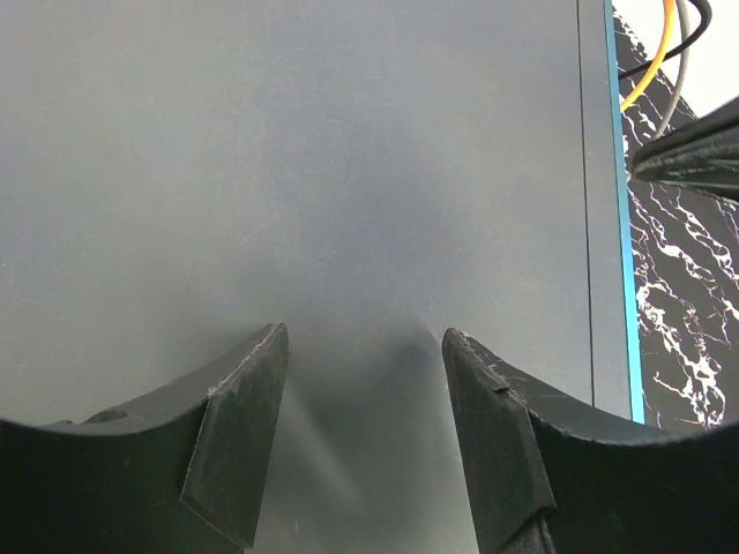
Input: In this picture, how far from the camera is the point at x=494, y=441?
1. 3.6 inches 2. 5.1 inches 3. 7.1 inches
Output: 1. 3.6 inches
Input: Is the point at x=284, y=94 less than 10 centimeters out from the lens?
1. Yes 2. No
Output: 2. No
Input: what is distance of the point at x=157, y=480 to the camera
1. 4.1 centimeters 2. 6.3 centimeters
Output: 2. 6.3 centimeters
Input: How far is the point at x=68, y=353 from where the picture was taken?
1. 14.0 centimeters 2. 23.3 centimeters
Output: 1. 14.0 centimeters
